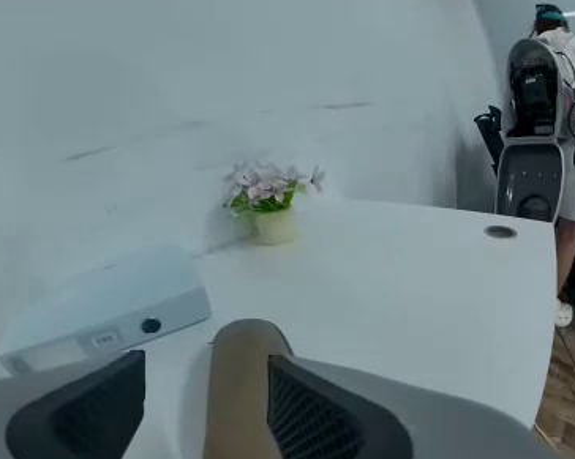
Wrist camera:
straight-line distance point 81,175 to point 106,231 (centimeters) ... 12.8
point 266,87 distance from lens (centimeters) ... 58.9
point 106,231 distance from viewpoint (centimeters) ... 39.8
